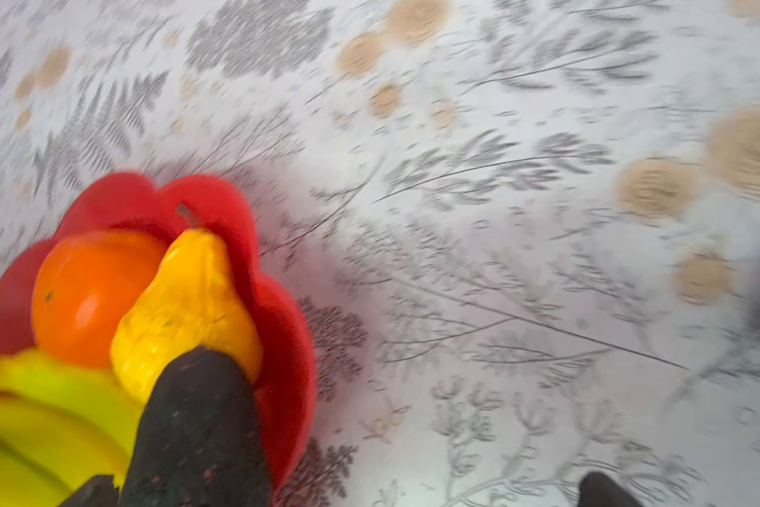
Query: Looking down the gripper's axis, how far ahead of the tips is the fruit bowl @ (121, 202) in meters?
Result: 0.20 metres
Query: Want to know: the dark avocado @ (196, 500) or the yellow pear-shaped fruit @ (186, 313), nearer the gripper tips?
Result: the dark avocado
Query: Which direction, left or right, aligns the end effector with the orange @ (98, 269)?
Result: left
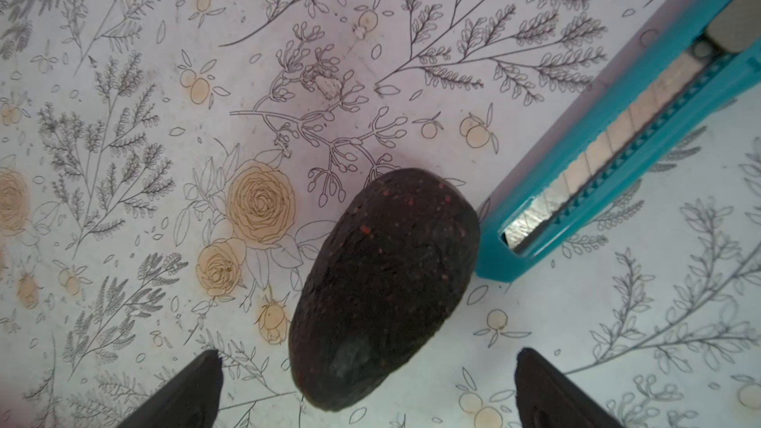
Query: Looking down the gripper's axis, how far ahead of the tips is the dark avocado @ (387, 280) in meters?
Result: 0.01 metres
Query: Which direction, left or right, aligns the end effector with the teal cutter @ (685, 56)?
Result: right
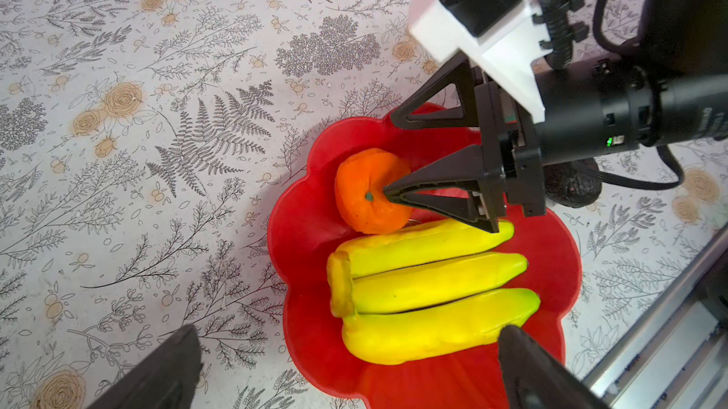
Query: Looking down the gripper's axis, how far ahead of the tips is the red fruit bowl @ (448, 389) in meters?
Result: 0.07 metres
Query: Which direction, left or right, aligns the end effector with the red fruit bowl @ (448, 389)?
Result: right
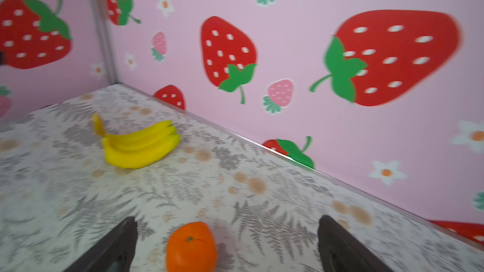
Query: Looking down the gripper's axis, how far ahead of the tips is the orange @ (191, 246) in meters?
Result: 0.09 metres
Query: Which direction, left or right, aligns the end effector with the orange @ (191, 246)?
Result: left
